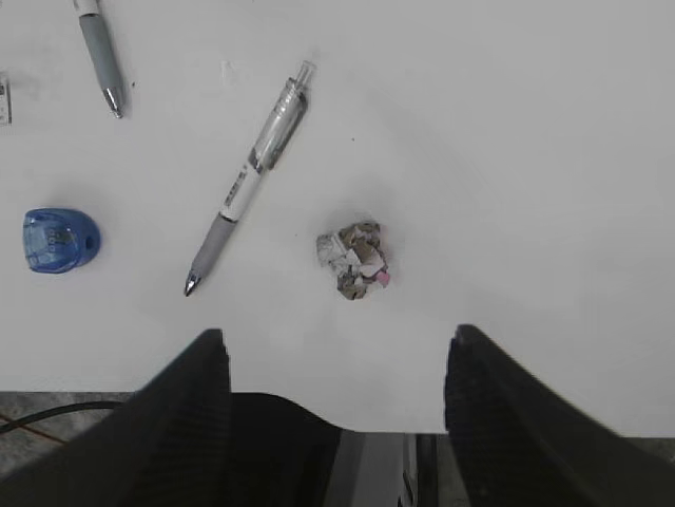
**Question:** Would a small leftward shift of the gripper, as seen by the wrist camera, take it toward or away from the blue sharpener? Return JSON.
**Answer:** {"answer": "toward"}

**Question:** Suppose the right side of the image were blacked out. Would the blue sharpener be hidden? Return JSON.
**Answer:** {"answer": "no"}

